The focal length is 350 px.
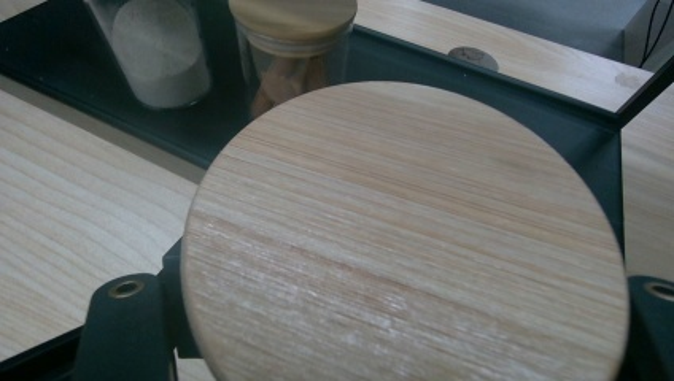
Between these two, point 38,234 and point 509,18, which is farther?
point 509,18

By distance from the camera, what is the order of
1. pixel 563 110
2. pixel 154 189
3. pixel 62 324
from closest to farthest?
pixel 62 324
pixel 154 189
pixel 563 110

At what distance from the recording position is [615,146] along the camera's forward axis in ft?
0.846

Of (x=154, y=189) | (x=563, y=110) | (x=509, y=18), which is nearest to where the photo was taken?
(x=154, y=189)

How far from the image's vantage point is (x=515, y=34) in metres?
0.361

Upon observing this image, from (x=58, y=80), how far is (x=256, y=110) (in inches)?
6.22

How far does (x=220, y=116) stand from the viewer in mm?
241

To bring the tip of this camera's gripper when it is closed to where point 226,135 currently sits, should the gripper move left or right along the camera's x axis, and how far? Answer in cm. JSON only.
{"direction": "left", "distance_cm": 8.2}

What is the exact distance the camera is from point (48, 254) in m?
0.188

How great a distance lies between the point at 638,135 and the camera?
0.932ft

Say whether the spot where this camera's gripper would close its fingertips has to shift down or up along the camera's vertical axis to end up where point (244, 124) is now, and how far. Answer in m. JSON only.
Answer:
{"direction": "up", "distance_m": 0.052}

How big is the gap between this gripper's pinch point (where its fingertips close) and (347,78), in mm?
190

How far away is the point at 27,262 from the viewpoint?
185 millimetres

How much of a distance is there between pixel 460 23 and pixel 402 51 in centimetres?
11.3

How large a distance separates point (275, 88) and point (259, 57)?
1.9 cm

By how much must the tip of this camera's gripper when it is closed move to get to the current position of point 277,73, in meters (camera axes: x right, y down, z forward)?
(-0.040, -0.068, 0.069)

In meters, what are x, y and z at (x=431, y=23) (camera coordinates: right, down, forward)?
(0.100, -0.176, 0.362)

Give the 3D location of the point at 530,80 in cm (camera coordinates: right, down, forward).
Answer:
(17.9, -10.2, 31.8)

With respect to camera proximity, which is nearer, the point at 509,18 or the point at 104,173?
the point at 104,173

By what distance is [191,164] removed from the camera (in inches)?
9.03

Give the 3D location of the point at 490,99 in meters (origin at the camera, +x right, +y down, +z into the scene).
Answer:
(0.123, -0.073, 0.276)

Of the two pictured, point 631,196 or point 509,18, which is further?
point 509,18

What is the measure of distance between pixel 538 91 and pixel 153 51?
282mm

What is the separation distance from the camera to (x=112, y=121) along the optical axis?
0.734 ft

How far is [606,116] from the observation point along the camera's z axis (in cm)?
26.9

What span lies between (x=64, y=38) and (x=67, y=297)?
21.5 cm

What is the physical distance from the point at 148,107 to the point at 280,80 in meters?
0.112
